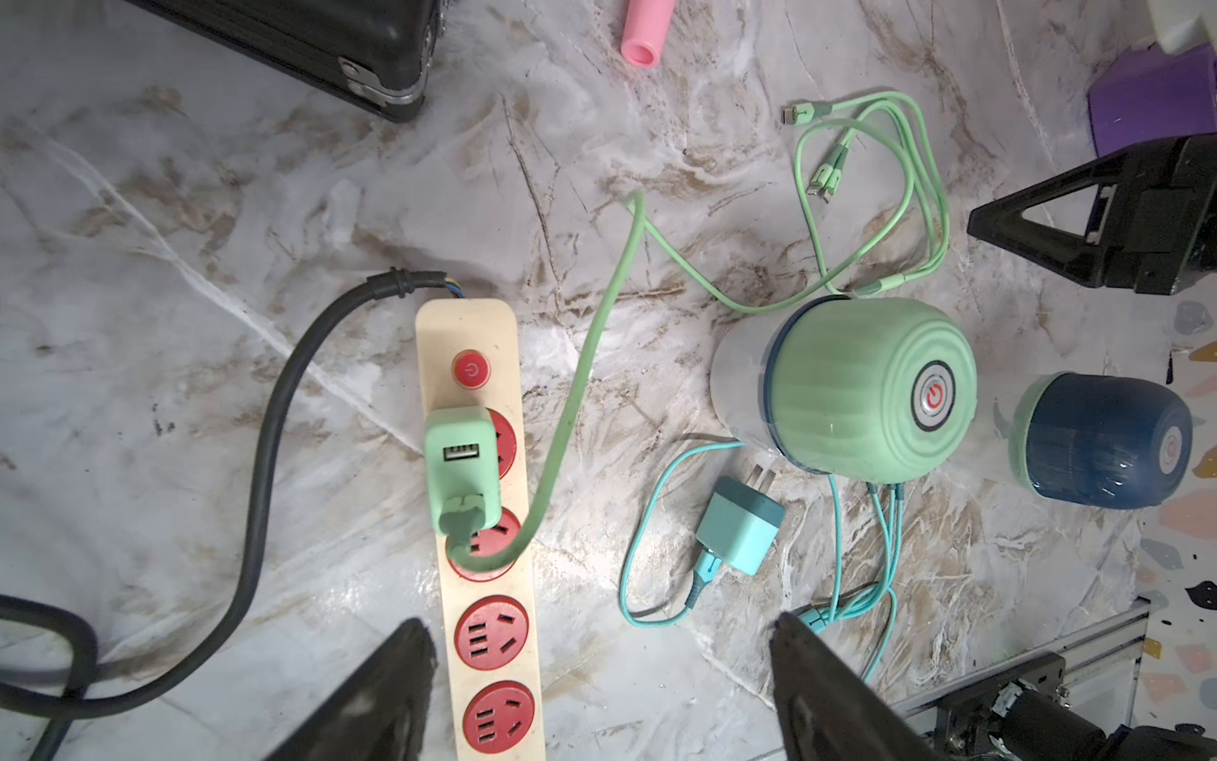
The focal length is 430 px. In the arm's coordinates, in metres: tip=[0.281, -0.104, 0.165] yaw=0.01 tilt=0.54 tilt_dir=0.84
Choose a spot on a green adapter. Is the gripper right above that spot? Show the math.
Green adapter: pixel (462, 475)
Going straight down, the gripper lands at: (506, 482)
Offset right in the image ≈ -0.024 m
Offset up in the image ≈ 0.017 m
Image right, in the arm's axes = (cos(yaw), sin(yaw)) = (cos(0.01), sin(0.01)) = (1.000, 0.010)
Image up, in the arm's axes = (-sin(yaw), cos(yaw)) = (-0.010, 1.000)
Move = offset right * image right + offset up * image up = -0.024 * (1.000, 0.010) + 0.017 * (-0.010, 1.000) = (-0.024, 0.017) m
New position = tip + move = (0.281, -0.104) + (-0.024, 0.017) = (0.257, -0.087) m
Distance to move = sqrt((-0.024)^2 + 0.017^2) = 0.029 m
Lined up (within 0.02 m)? 0.029 >= 0.02, so no
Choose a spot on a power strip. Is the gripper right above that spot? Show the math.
Power strip: pixel (490, 659)
Going straight down, the gripper lands at: (506, 482)
Offset right in the image ≈ -0.009 m
Offset up in the image ≈ -0.085 m
Image right, in the arm's axes = (cos(yaw), sin(yaw)) = (cos(0.01), sin(0.01)) = (1.000, 0.010)
Image up, in the arm's axes = (-sin(yaw), cos(yaw)) = (-0.010, 1.000)
Move = offset right * image right + offset up * image up = -0.009 * (1.000, 0.010) + (-0.085) * (-0.010, 1.000) = (-0.008, -0.085) m
New position = tip + move = (0.281, -0.104) + (-0.008, -0.085) = (0.273, -0.189) m
Distance to move = sqrt((-0.008)^2 + (-0.085)^2) = 0.085 m
Lined up (within 0.02 m)? 0.085 >= 0.02, so no
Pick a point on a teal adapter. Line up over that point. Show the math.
Teal adapter: pixel (741, 526)
Going straight down, the gripper lands at: (506, 482)
Offset right in the image ≈ 0.138 m
Offset up in the image ≈ -0.037 m
Image right, in the arm's axes = (cos(yaw), sin(yaw)) = (cos(0.01), sin(0.01)) = (1.000, 0.010)
Image up, in the arm's axes = (-sin(yaw), cos(yaw)) = (-0.010, 1.000)
Move = offset right * image right + offset up * image up = 0.138 * (1.000, 0.010) + (-0.037) * (-0.010, 1.000) = (0.138, -0.036) m
New position = tip + move = (0.281, -0.104) + (0.138, -0.036) = (0.419, -0.140) m
Distance to move = sqrt(0.138^2 + (-0.036)^2) = 0.143 m
Already lined up (within 0.02 m)? 0.143 >= 0.02, so no
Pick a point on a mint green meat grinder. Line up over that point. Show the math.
Mint green meat grinder: pixel (857, 388)
Going straight down, the gripper lands at: (506, 482)
Offset right in the image ≈ 0.135 m
Offset up in the image ≈ 0.045 m
Image right, in the arm's axes = (cos(yaw), sin(yaw)) = (cos(0.01), sin(0.01)) = (1.000, 0.010)
Image up, in the arm's axes = (-sin(yaw), cos(yaw)) = (-0.010, 1.000)
Move = offset right * image right + offset up * image up = 0.135 * (1.000, 0.010) + 0.045 * (-0.010, 1.000) = (0.135, 0.046) m
New position = tip + move = (0.281, -0.104) + (0.135, 0.046) = (0.416, -0.058) m
Distance to move = sqrt(0.135^2 + 0.046^2) = 0.143 m
Already lined up (within 0.02 m)? 0.143 >= 0.02, so no
